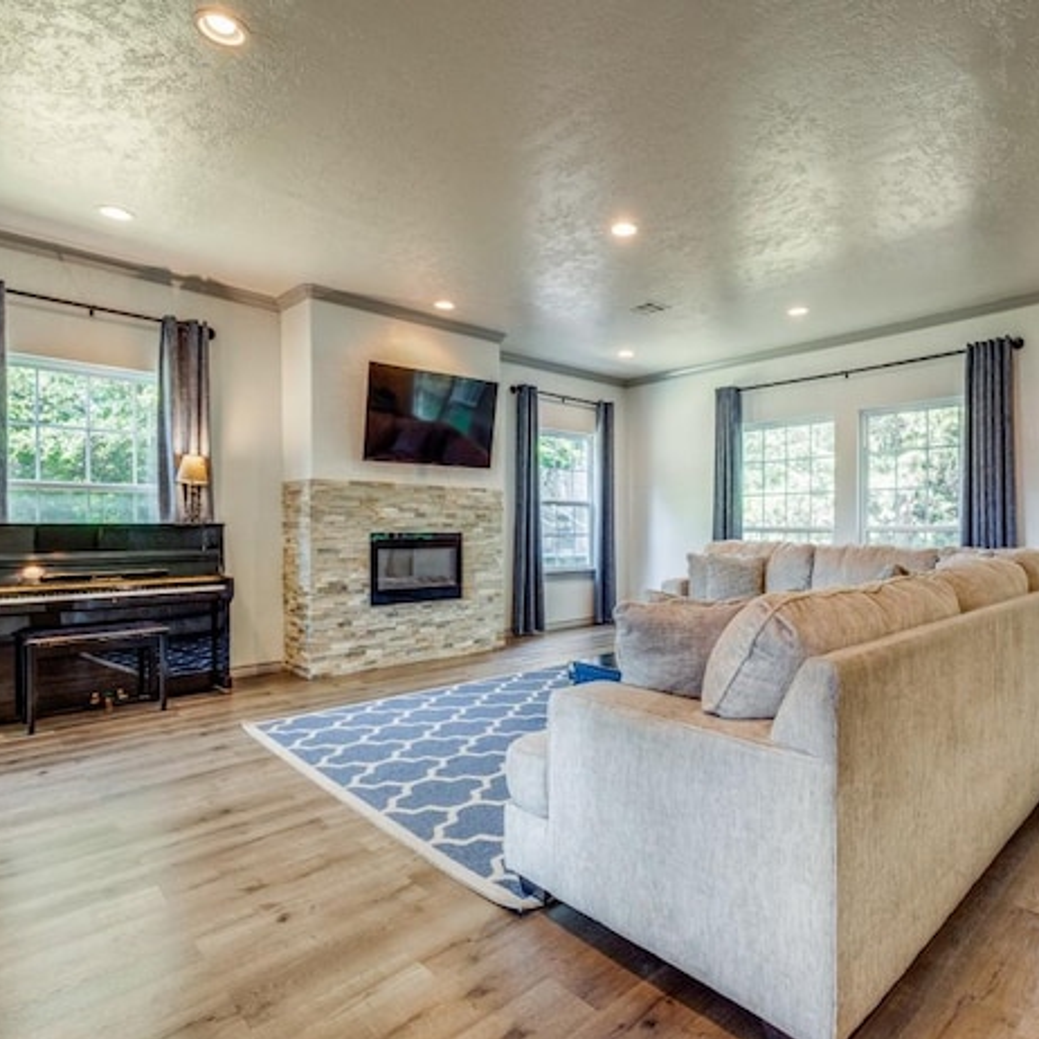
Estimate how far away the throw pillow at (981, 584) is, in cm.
248.2
